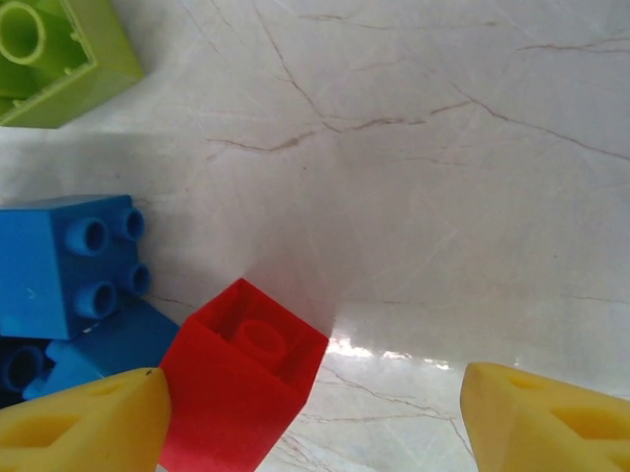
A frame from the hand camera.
Input: Which side should I shove the lime brick at (51, 48) from, right or left, so it slides out of the frame across the more distant side edge? Return JSON.
Output: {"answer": "left"}
Input: If the gripper visits the lime brick at (51, 48) and then comes home, is the homeward part of the trip rightward as seen from the wrist camera? Return JSON.
Output: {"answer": "yes"}
